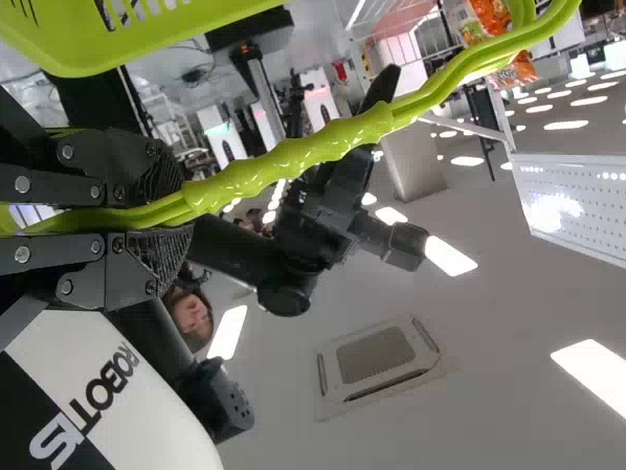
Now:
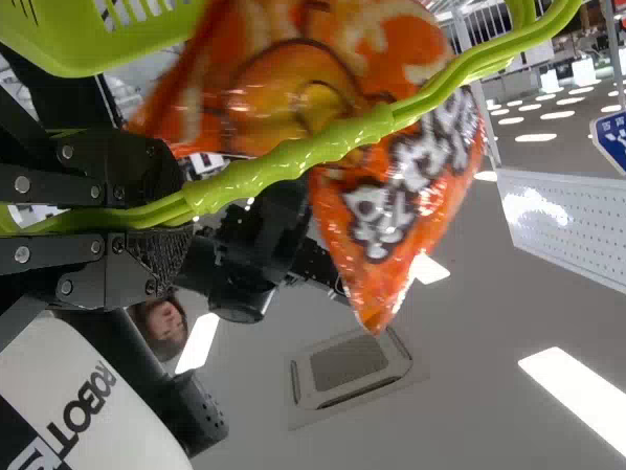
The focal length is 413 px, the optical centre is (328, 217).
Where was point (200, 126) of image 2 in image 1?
moved
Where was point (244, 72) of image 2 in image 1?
moved
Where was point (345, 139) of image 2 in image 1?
moved
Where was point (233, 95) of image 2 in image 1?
moved
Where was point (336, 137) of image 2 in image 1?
moved
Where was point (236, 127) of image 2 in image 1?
moved
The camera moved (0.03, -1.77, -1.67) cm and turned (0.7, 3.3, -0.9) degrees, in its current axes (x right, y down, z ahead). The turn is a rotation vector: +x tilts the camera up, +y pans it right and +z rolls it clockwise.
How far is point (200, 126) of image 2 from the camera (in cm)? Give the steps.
In image 1: it moved, so can't triangulate
Estimated depth ≈ 19.8 cm
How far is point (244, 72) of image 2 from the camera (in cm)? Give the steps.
In image 1: it moved, so can't triangulate
Estimated depth ≈ 18.9 cm
